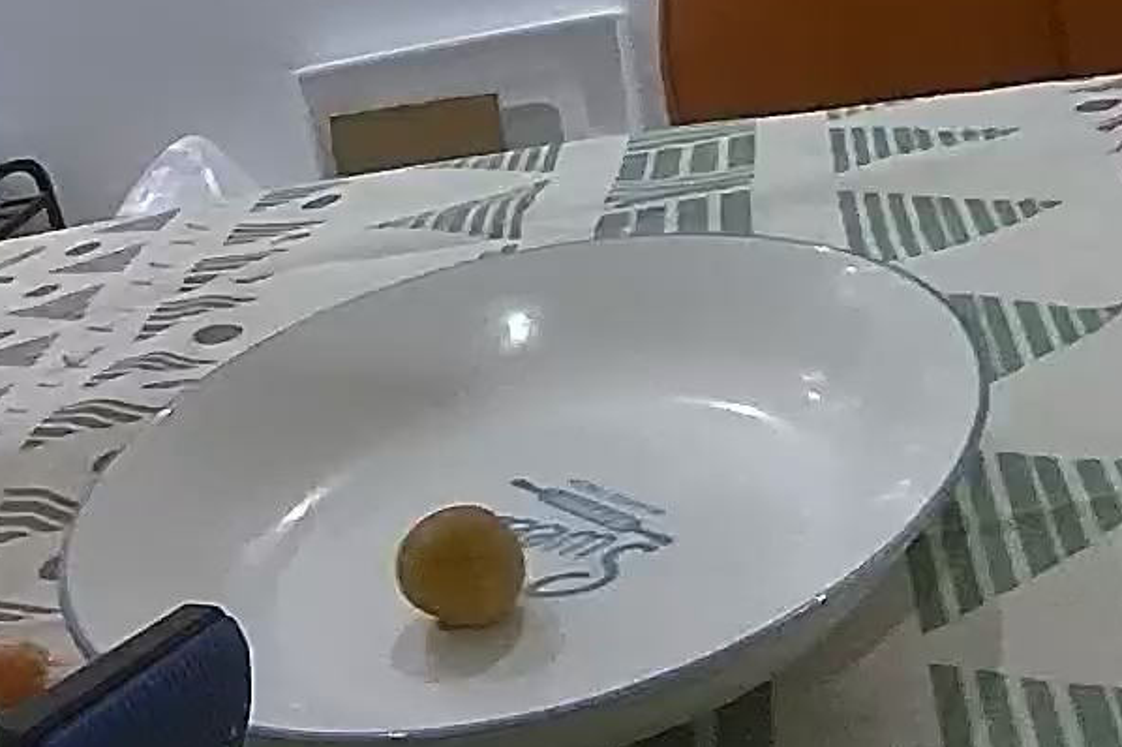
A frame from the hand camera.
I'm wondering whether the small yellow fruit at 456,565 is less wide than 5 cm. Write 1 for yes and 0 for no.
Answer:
1
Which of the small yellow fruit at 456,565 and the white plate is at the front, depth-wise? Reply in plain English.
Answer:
Closer: the small yellow fruit
